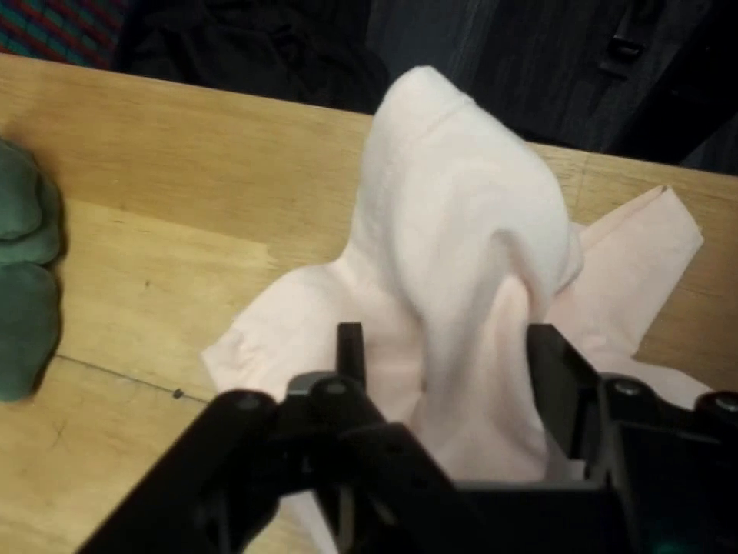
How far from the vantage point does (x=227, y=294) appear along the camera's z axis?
0.842 ft

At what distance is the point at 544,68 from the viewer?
3.603ft

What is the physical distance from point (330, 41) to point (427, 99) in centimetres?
106.7

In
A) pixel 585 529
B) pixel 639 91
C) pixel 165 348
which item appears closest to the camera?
pixel 585 529

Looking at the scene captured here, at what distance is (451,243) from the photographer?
17.4 centimetres

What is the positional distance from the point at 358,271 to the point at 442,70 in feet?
3.385

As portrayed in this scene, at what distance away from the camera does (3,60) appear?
29.1 cm

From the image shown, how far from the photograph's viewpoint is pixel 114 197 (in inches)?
10.70

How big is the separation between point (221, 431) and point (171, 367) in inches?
6.53

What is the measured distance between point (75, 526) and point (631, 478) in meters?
0.263

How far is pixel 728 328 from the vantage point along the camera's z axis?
0.712 feet

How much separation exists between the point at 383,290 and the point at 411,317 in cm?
1.4

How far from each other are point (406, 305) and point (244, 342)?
56 millimetres

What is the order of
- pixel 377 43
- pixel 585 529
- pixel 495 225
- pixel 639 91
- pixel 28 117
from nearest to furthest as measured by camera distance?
pixel 585 529
pixel 495 225
pixel 28 117
pixel 639 91
pixel 377 43

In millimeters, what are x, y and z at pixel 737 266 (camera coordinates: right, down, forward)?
(138, -4, 218)

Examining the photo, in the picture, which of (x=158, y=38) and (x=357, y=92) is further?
(x=158, y=38)

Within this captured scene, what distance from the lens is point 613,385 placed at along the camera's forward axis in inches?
5.08

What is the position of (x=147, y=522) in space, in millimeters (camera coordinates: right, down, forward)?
(-33, 37, 83)

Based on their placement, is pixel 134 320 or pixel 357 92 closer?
pixel 134 320

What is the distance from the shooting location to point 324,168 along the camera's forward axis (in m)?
0.252

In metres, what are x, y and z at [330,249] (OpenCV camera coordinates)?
(-0.017, -0.012, 0.249)

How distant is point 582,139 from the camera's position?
3.525 ft

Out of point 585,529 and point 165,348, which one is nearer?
point 585,529
